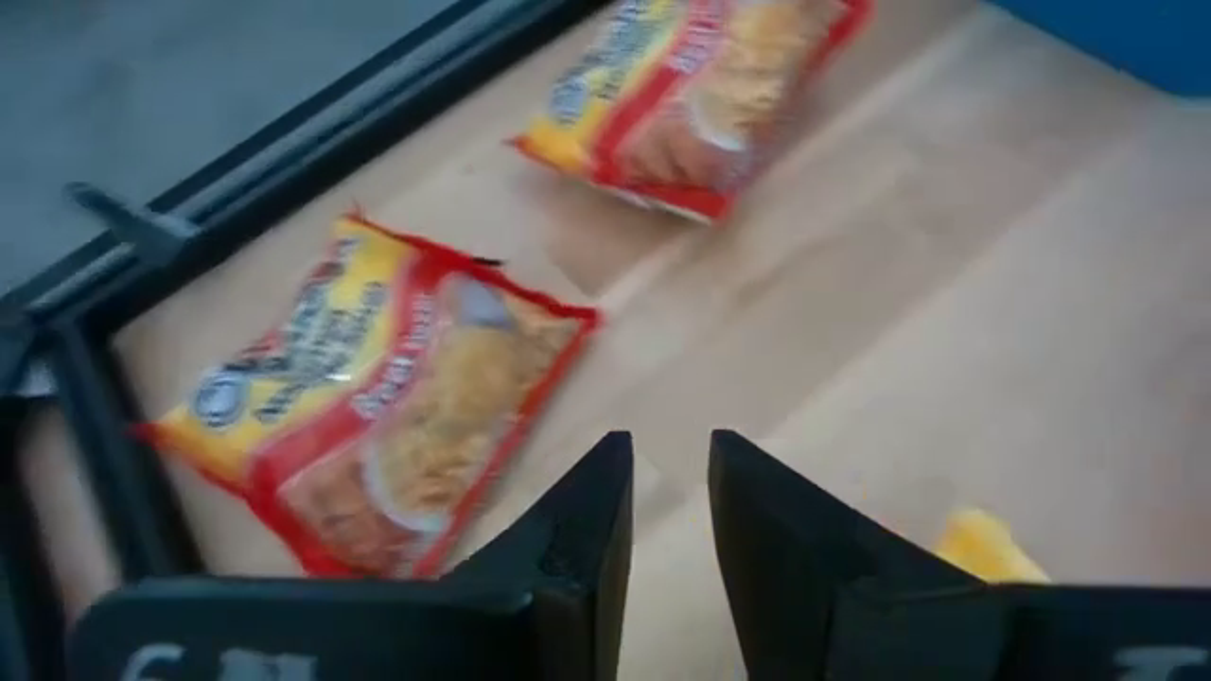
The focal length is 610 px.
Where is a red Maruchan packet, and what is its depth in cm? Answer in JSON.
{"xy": [354, 424], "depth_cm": 21.5}
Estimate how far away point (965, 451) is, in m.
0.225
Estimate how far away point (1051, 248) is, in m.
0.253
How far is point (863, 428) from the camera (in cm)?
23.3
